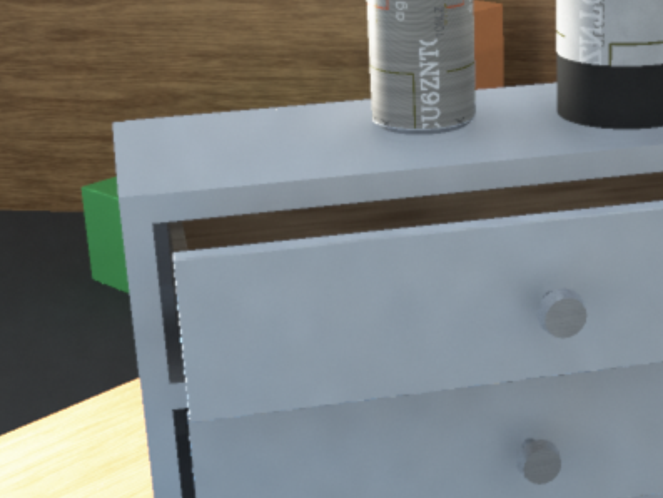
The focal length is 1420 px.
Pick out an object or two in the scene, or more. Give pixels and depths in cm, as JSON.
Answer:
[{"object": "can", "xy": [421, 25], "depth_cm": 85.7}]

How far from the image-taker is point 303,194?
32.08 inches

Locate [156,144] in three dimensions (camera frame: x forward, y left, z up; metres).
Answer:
(0.895, 0.109, 0.065)

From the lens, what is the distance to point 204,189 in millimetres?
805

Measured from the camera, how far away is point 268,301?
77.3cm

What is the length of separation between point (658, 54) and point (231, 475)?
0.362 meters

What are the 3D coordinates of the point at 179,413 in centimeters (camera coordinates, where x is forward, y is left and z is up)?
(102.5, 10.8, -11.8)

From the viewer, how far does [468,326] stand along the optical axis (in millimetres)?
798

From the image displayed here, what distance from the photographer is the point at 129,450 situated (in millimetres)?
1794

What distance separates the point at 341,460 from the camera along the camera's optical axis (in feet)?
2.834

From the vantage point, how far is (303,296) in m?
0.775

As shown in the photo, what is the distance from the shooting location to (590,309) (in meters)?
0.807
